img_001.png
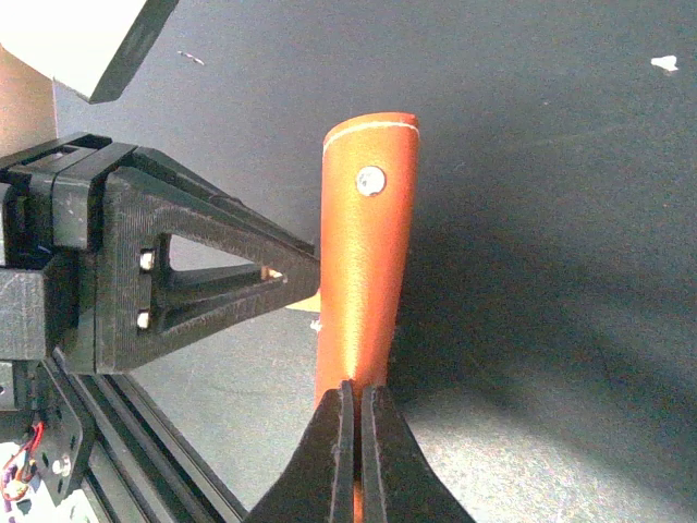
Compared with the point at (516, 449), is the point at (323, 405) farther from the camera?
Nope
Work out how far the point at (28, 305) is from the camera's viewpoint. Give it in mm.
107 mm
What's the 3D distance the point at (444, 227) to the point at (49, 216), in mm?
124 mm
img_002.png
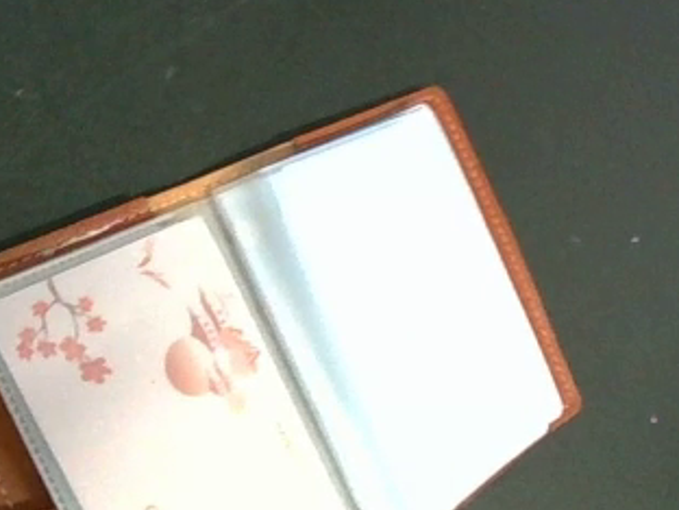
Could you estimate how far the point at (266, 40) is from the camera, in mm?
221 mm
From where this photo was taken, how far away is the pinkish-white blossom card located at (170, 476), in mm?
170 mm
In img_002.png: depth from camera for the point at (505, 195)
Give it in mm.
259 mm
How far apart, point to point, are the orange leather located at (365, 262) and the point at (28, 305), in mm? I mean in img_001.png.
87 mm
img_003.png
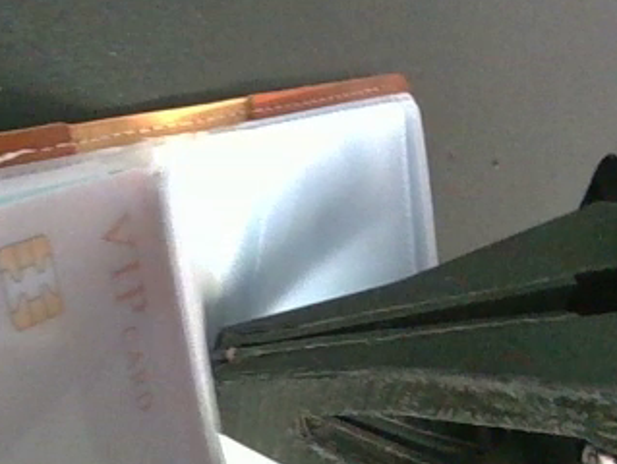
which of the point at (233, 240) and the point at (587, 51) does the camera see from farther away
The point at (587, 51)
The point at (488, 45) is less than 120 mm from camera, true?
Nope
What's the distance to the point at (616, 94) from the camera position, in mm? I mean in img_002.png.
301 mm
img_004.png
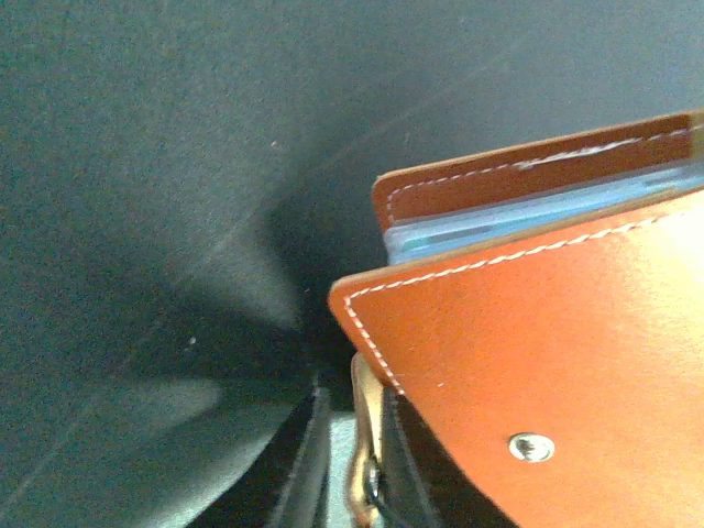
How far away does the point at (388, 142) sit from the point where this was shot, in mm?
106 mm
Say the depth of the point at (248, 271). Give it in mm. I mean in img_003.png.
142 mm
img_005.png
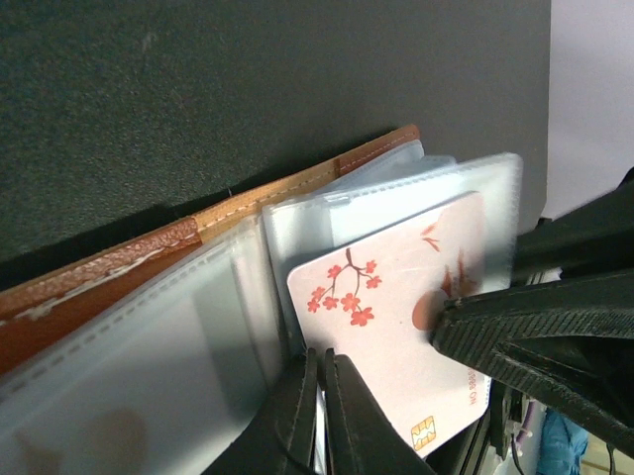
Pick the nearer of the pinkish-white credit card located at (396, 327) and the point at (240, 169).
The point at (240, 169)
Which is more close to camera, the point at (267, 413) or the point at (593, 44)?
The point at (267, 413)
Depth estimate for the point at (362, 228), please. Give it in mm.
90 mm
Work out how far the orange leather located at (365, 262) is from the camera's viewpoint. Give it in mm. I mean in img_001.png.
92 mm
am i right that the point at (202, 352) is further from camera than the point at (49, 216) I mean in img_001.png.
Yep
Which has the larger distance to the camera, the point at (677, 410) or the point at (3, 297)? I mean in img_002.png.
The point at (677, 410)
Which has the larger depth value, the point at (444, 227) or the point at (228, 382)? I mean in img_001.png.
The point at (228, 382)
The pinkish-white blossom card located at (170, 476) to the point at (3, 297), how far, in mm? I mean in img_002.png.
48 mm
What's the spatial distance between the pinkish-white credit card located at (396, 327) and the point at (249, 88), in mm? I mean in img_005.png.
69 mm
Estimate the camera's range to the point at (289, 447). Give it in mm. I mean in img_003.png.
131 mm
